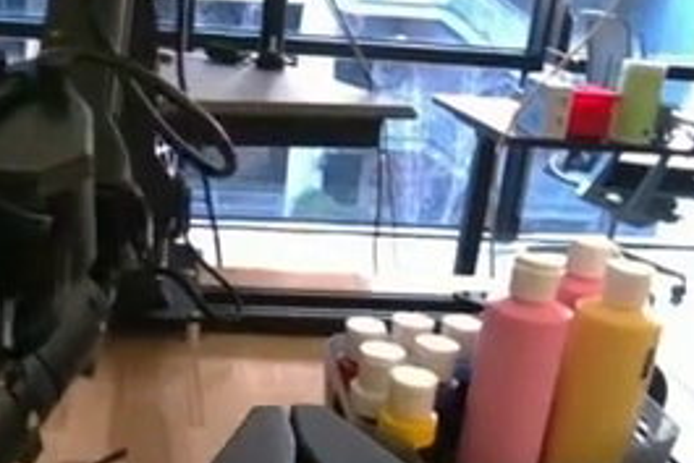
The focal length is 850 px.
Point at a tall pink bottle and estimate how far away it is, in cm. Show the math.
Pixel: (527, 320)
Edge pixels: (475, 355), (557, 374)
Apparent span = sqrt((557 - 475)^2 + (374 - 355)^2) = 84 px
True span: about 4.7 cm
Distance from the camera = focal length * true span / apparent span = 850 * 4.7 / 84 = 47.6 cm
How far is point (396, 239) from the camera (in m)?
3.58
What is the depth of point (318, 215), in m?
3.59
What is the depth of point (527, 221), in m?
3.57
